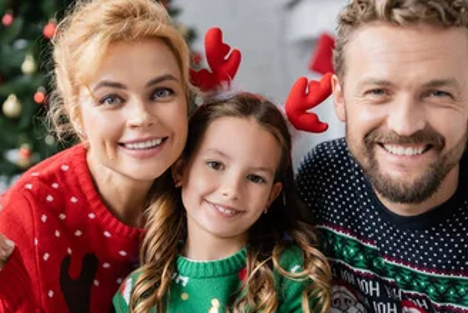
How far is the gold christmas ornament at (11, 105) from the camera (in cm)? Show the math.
Opposite edges: (11, 93), (11, 118)
Physical span ≈ 8.5 cm
Span in pixels = 118 - 93 = 25 px
Focal length ≈ 740 px
Distance = focal length × physical span / span in pixels = 740 × 8.5 / 25 = 251.6 cm
